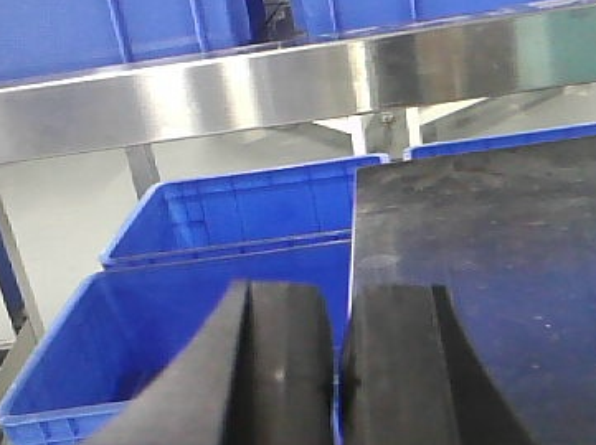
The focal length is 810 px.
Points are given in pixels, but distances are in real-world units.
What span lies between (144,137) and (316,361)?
1.836 feet

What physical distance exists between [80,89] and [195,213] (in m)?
0.83

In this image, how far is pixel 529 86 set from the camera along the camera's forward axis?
1.992ft

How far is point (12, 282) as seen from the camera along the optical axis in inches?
58.09

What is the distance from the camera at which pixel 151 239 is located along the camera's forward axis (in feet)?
4.40

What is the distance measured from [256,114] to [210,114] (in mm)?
36

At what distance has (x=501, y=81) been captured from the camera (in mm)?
606

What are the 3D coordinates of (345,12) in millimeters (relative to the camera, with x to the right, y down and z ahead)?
(39, -172, 655)

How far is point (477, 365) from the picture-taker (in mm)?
101

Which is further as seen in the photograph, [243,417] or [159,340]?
[159,340]

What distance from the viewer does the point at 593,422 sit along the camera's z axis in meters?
0.34

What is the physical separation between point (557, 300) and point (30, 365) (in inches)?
26.65

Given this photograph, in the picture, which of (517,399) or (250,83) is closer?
(517,399)

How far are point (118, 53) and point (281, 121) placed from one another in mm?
148

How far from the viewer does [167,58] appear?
25.78 inches

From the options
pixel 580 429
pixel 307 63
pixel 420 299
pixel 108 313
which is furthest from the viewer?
pixel 108 313

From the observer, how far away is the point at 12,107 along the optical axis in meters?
0.64

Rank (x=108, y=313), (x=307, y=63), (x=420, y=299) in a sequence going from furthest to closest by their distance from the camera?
(x=108, y=313) > (x=307, y=63) > (x=420, y=299)

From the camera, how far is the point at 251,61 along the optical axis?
2.014 ft

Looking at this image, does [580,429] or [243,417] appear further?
[580,429]

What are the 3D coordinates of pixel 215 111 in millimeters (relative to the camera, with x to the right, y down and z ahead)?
(-64, -87, 631)

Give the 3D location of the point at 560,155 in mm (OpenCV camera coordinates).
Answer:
(192, -49, 593)

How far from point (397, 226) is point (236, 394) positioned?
0.44 metres
